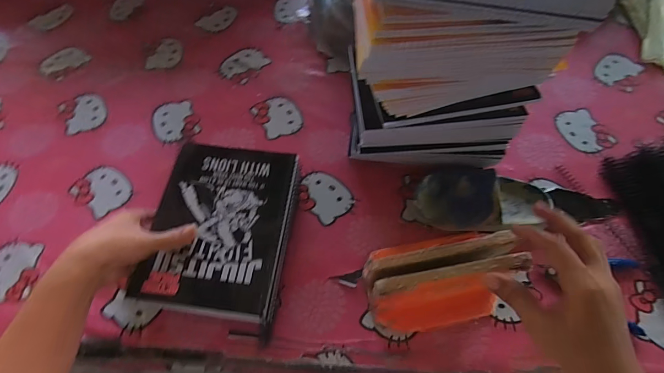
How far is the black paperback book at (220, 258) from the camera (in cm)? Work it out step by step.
Endpoints: (254, 149), (198, 315)
Actual size: about 20.5 cm
Size in pixels = sqrt((254 - 198)^2 + (315 - 149)^2) = 175 px
Focal length: about 350 px
Depth = focal length * actual size / size in pixels = 350 * 20.5 / 175 = 41.0 cm
